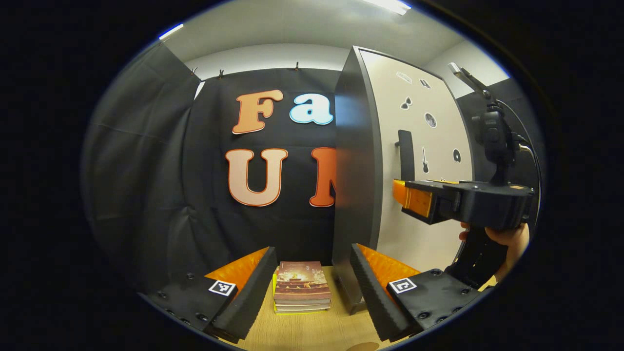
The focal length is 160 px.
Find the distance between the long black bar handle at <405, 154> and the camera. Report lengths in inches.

9.7

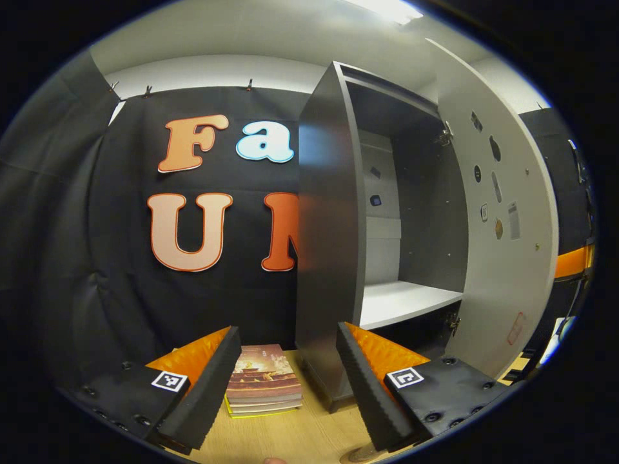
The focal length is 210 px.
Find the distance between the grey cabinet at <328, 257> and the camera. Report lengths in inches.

15.4

